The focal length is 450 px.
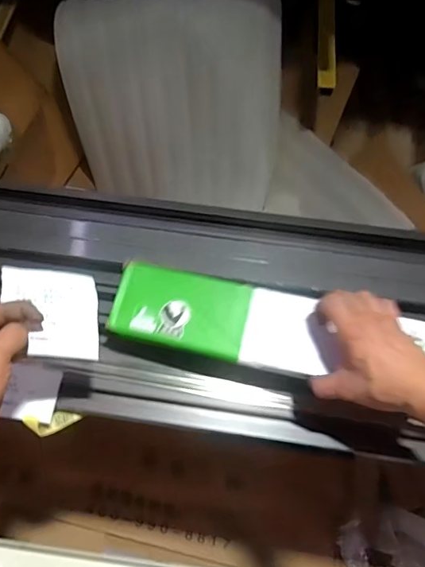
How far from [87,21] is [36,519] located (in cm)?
129.9

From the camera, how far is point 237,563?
3.725 feet

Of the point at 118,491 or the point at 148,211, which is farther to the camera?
the point at 118,491

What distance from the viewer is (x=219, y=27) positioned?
121.6cm

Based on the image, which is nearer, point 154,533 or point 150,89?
point 154,533

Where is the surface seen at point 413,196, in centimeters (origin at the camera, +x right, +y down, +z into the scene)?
(49.9, -21.0, 123.2)

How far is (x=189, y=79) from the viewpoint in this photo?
1263 mm

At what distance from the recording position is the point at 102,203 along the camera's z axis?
2.646 ft

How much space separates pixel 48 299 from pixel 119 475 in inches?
35.47

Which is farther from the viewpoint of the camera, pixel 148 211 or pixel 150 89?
pixel 150 89

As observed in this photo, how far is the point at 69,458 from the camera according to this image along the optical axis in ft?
3.829

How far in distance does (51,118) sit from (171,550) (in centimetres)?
125.0

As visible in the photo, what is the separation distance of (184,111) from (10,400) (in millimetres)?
1008

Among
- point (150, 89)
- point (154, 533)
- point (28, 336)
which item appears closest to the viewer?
point (28, 336)

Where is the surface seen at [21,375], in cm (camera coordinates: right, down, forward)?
(-24.3, 11.7, 54.5)

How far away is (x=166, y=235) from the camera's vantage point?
833mm

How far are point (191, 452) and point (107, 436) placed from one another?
24.5 centimetres

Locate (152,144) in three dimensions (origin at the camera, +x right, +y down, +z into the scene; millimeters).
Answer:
(-182, -400, 1363)

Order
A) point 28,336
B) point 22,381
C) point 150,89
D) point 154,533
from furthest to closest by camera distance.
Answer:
point 150,89 > point 154,533 > point 22,381 > point 28,336

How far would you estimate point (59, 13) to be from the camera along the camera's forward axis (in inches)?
46.48

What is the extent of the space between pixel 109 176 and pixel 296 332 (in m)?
1.024

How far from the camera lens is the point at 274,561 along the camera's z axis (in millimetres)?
1183

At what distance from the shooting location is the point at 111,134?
4.411 feet
